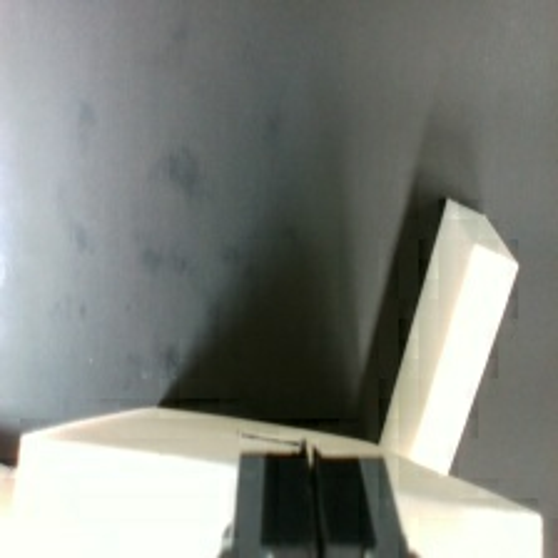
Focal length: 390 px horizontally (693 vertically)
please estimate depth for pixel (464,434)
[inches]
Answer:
About 8.9 in.
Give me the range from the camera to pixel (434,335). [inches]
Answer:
It's about 7.3 in away.
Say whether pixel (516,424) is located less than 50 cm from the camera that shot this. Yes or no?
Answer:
Yes
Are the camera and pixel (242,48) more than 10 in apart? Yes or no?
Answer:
No
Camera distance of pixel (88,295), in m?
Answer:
0.197 m from the camera.
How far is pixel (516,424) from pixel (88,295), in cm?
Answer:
Straight line: 23.6 cm.
